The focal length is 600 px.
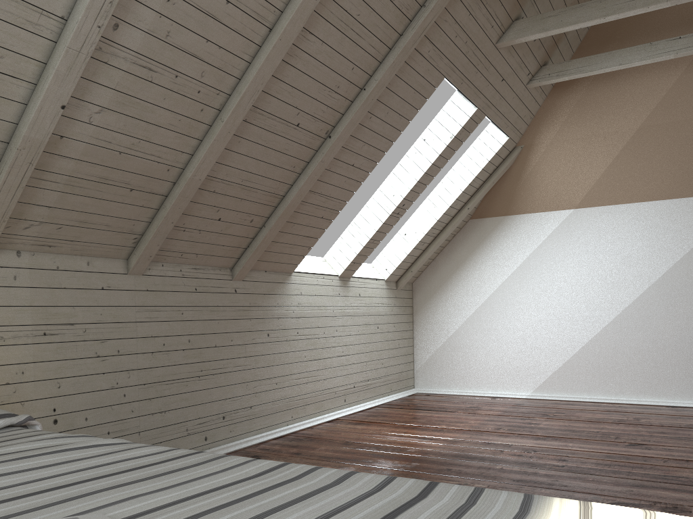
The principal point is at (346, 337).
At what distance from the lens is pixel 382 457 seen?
2.58 metres

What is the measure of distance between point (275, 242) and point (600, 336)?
234 centimetres

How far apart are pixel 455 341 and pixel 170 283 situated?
253 centimetres

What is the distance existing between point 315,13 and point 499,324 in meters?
2.80

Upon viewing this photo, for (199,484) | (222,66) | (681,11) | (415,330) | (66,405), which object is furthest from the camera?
(415,330)

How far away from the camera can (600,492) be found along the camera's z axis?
2011mm

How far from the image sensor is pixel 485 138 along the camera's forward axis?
378cm

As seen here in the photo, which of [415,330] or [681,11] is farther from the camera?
[415,330]

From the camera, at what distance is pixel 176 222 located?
2227 mm

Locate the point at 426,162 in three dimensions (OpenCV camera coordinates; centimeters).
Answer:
(45, -97, 331)

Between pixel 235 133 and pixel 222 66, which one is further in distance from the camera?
pixel 235 133

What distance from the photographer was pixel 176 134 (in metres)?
1.96

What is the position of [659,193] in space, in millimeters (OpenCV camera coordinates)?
(1953, -894, 3713)

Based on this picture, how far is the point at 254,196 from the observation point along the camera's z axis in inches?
97.7

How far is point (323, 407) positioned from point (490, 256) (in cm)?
174

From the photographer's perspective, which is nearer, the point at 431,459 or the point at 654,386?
the point at 431,459

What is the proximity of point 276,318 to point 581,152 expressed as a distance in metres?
2.22

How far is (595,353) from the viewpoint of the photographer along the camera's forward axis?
13.0 feet

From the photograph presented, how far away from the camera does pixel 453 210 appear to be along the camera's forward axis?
401 cm

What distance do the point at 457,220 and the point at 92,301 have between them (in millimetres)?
2667

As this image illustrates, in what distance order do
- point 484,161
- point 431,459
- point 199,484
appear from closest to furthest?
point 199,484
point 431,459
point 484,161

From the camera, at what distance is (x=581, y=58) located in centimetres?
317

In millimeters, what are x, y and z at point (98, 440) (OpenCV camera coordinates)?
(-336, 140, 806)
